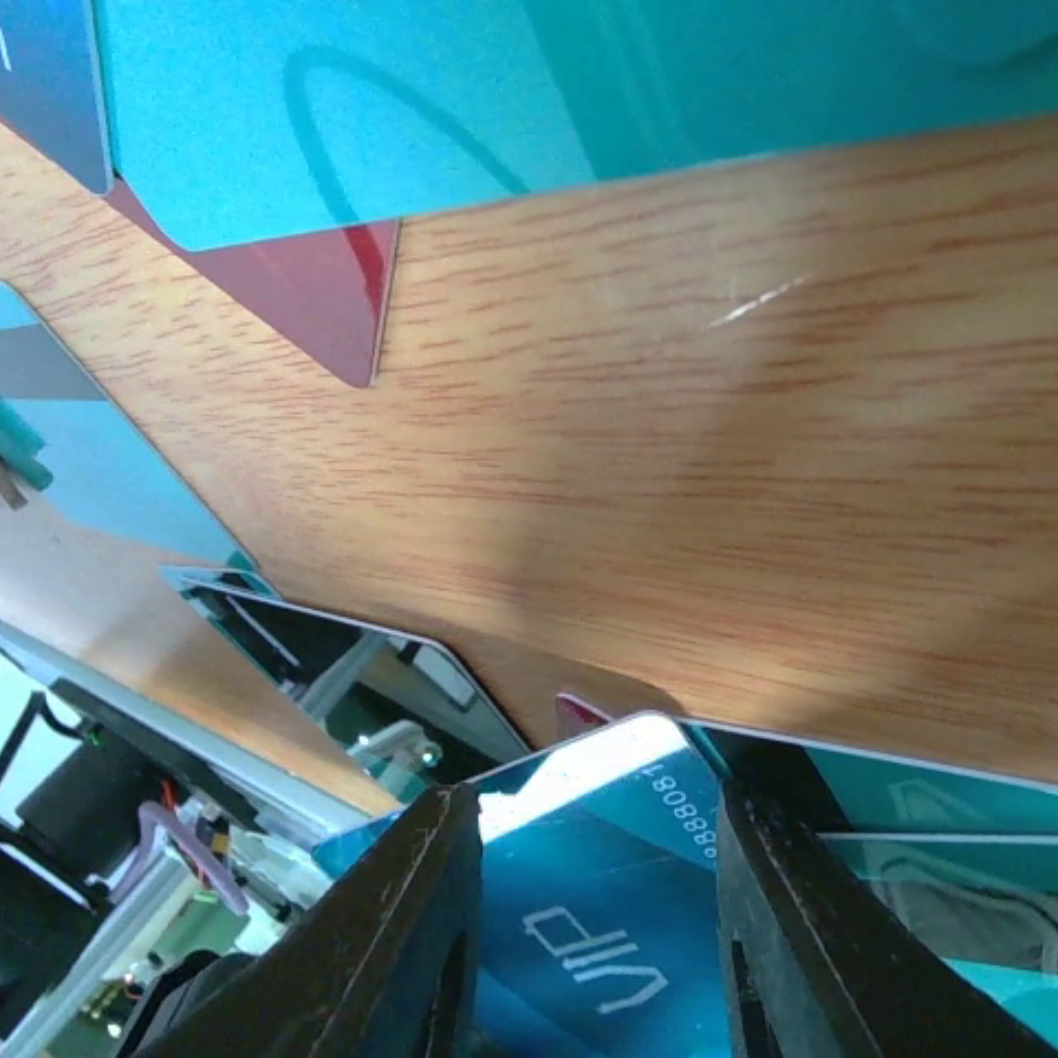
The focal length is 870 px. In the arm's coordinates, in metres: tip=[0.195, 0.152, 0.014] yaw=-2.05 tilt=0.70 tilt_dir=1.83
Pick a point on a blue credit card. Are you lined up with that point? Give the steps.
Blue credit card: at (20, 56)
Going straight down, the gripper lands at: (622, 796)
Offset right in the picture ≈ -0.060 m
Offset up in the picture ≈ 0.065 m
Picture right, in the arm's axes = (cos(yaw), sin(yaw)) = (cos(-2.05), sin(-2.05)) = (-0.461, -0.887)
Picture up, in the arm's axes = (-sin(yaw), cos(yaw)) = (0.887, -0.461)
Move = offset right * picture right + offset up * picture up = -0.060 * (-0.461, -0.887) + 0.065 * (0.887, -0.461) = (0.085, 0.023) m
Goal = tip + move = (0.195, 0.152) + (0.085, 0.023) = (0.280, 0.175) m
Distance to move = sqrt(0.085^2 + 0.023^2) = 0.088 m
Lined up (within 0.02 m)? 0.088 >= 0.02, so no
